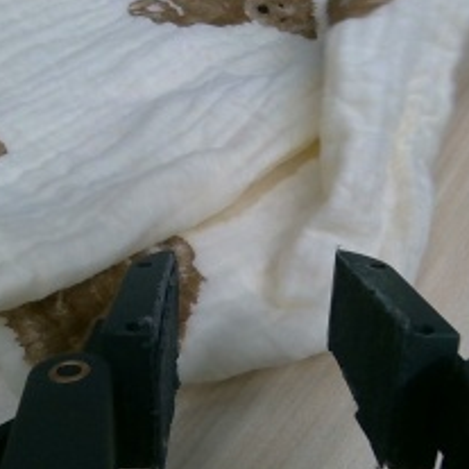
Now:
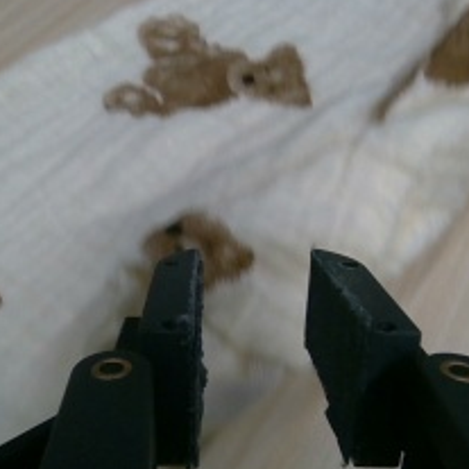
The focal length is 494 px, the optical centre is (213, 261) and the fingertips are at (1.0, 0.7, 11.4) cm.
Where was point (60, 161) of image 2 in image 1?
[81, 49]
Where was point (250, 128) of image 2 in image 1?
[259, 48]
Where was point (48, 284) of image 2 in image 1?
[52, 144]
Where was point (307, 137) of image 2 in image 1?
[310, 64]
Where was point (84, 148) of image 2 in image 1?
[105, 41]
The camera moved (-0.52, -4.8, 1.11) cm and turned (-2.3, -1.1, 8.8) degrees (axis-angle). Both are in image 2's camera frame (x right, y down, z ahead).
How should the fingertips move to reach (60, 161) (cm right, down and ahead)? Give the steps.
In image 1: (81, 49)
Lens distortion: small
With the camera's turn undone = (81, 49) rotated by (2.3, 1.1, -8.8) degrees = (56, 49)
Parallax in y = 49 - 161 = -112 px
Pixels from centre = 49 - 261 = -212 px
Depth = (focal length * move down - pixels from centre * move ahead) / parallax = (494 * (-4.8) - (-212) * 1.11) / (-112) = (-2371.2 - (-235.32)) / (-112) = -2135.88 / (-112) = 19.1 cm
Right of the camera = (x - centre x) * depth / focal length = (60 - 213) * 19.1 / 494 = -5.9 cm
Down from the camera = (y - centre y) * depth / focal length = (161 - 261) * 19.1 / 494 = -3.9 cm
From the fingertips = (right, down, depth) - fingertips = (-5.9, -3.9, 19.1) - (1.0, 0.7, 11.4) = (-6.9, -4.6, 7.7) cm
Between the fingers? no
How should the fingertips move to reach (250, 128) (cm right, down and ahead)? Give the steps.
In image 1: (259, 48)
Lens distortion: small
With the camera's turn undone = (259, 48) rotated by (2.3, 1.1, -8.8) degrees = (234, 18)
Parallax in y = 18 - 128 = -110 px
Pixels from centre = 18 - 261 = -243 px
Depth = (focal length * move down - pixels from centre * move ahead) / parallax = (494 * (-4.8) - (-243) * 1.11) / (-110) = (-2371.2 - (-269.73)) / (-110) = -2101.47 / (-110) = 19.1 cm
Right of the camera = (x - centre x) * depth / focal length = (250 - 213) * 19.1 / 494 = 1.4 cm
Down from the camera = (y - centre y) * depth / focal length = (128 - 261) * 19.1 / 494 = -5.1 cm
From the fingertips = (right, down, depth) - fingertips = (1.4, -5.1, 19.1) - (1.0, 0.7, 11.4) = (0.4, -5.8, 7.7) cm
Between the fingers? no
